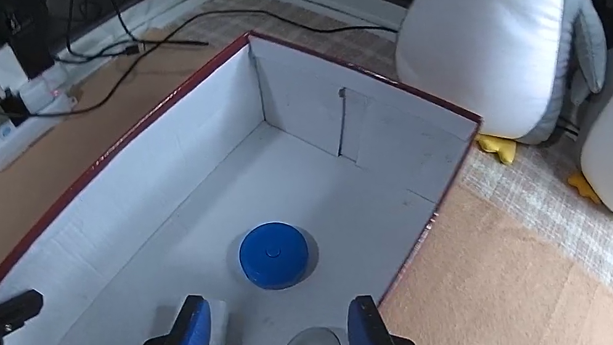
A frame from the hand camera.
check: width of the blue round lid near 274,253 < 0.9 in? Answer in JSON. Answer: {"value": false}
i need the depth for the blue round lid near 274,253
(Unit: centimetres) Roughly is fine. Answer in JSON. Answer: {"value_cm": 27}
